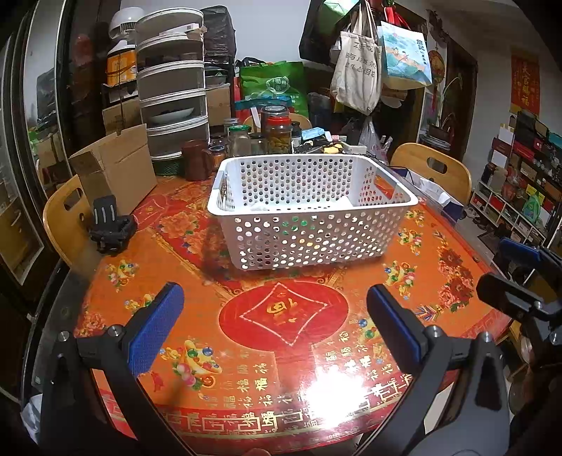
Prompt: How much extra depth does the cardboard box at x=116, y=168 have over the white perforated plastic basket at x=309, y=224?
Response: I'd say 5.0 in.

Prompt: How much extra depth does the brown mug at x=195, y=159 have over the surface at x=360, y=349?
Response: I'd say 13.8 in.

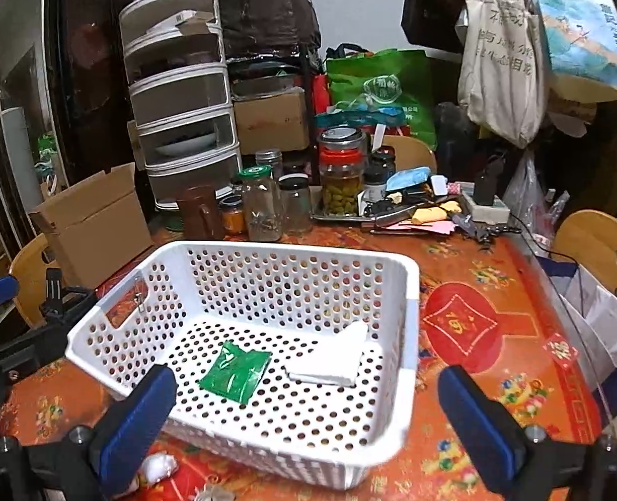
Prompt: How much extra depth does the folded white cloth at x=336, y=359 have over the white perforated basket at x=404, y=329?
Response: I'd say 3.5 in.

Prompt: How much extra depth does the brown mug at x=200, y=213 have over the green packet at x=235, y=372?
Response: I'd say 10.5 in.

